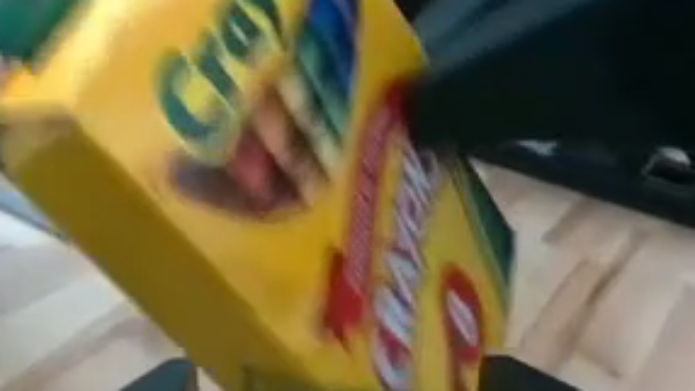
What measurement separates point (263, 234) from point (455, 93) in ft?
0.184

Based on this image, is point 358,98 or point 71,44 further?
point 358,98

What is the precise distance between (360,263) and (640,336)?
359 mm

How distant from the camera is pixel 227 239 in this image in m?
0.091

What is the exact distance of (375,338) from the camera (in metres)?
0.112

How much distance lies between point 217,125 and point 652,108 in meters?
0.102

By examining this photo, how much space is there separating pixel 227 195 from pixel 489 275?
0.073 m

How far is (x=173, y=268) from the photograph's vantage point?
0.286 ft

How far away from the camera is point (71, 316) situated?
1.241ft

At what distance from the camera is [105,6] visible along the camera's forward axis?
0.088 metres

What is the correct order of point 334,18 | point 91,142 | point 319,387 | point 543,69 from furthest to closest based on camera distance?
point 543,69, point 334,18, point 319,387, point 91,142

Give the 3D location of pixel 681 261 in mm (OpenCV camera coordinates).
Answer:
(209, 42, 517)

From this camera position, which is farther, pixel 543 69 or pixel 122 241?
pixel 543 69

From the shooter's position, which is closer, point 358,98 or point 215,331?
point 215,331

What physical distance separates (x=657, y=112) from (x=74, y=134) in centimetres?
12.5

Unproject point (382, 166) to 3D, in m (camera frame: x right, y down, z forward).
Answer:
(0.005, -0.004, 0.125)

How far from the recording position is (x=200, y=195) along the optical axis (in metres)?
0.089

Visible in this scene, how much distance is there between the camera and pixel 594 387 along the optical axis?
38.5cm

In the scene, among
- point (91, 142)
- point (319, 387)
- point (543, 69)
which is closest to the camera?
point (91, 142)

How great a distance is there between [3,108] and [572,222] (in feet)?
1.662

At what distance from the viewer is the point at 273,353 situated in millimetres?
95

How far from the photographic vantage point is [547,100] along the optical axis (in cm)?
15.0

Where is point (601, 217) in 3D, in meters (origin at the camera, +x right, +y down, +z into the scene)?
(0.174, 0.016, 0.564)
